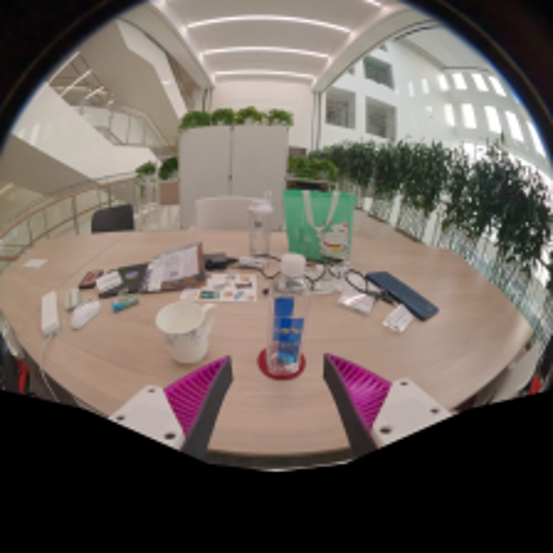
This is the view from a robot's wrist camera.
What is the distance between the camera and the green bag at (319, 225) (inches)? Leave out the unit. 29.6
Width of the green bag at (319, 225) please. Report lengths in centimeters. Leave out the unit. 23.7
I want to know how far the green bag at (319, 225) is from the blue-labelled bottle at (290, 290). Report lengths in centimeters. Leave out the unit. 54.4
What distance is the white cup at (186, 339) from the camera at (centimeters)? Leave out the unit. 31.4
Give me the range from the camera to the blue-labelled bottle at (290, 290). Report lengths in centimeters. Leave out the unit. 26.3
